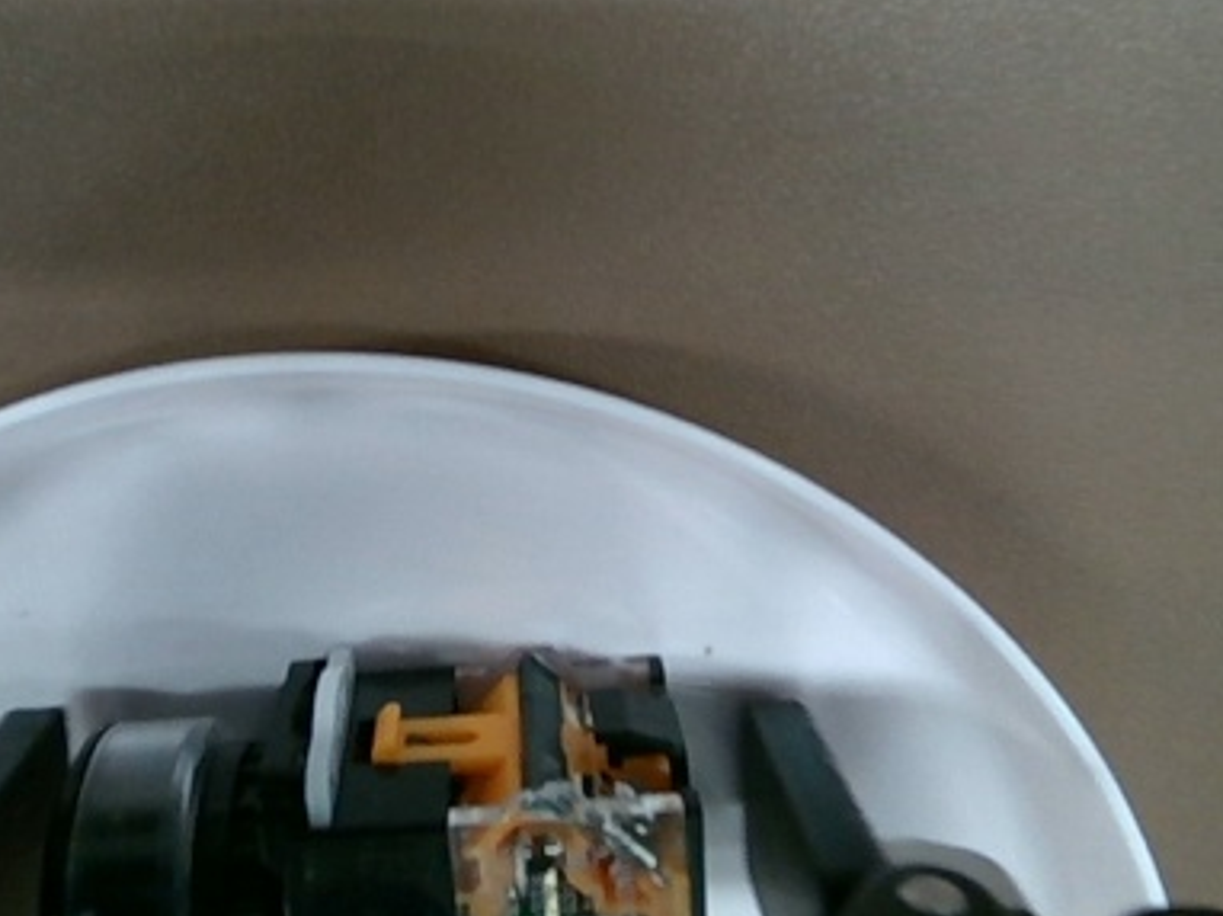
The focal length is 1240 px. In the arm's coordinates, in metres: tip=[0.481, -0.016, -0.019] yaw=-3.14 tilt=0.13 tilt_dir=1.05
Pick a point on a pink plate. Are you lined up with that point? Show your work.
Pink plate: pixel (421, 478)
Going straight down, the gripper lands at: (405, 738)
Gap right in the picture ≈ 0.005 m
Gap up in the picture ≈ 0.045 m
Picture right, in the arm's axes = (cos(yaw), sin(yaw)) = (cos(-3.14), sin(-3.14)) = (-1.000, -0.002)
Picture up, in the arm's axes = (-sin(yaw), cos(yaw)) = (0.002, -1.000)
Move = gap right × picture right + gap up × picture up = 0.005 × (-1.000, -0.002) + 0.045 × (0.002, -1.000) = (-0.005, -0.045) m
Goal = tip + move = (0.481, -0.016) + (-0.005, -0.045) = (0.476, -0.061) m
Distance to move = √((-0.005)² + (-0.045)²) = 0.045 m
Lined up (within 0.02 m)? 0.045 ≥ 0.02, so no
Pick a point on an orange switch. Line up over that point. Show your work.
Orange switch: pixel (453, 863)
Going straight down, the gripper lands at: (405, 738)
Gap right in the picture ≈ 0.010 m
Gap up in the picture ≈ 0.013 m, after correcting for the viewing angle (in raw pixels, the point is below the landing spot)
Picture right, in the arm's axes = (cos(yaw), sin(yaw)) = (cos(-3.14), sin(-3.14)) = (-1.000, -0.002)
Picture up, in the arm's axes = (-sin(yaw), cos(yaw)) = (0.002, -1.000)
Move = gap right × picture right + gap up × picture up = 0.010 × (-1.000, -0.002) + 0.013 × (0.002, -1.000) = (-0.010, -0.013) m
Goal = tip + move = (0.481, -0.016) + (-0.010, -0.013) = (0.471, -0.029) m
Distance to move = √((-0.010)² + (-0.013)²) = 0.016 m
Lined up to begin with (within 0.02 m)? 0.016 < 0.02, so yes
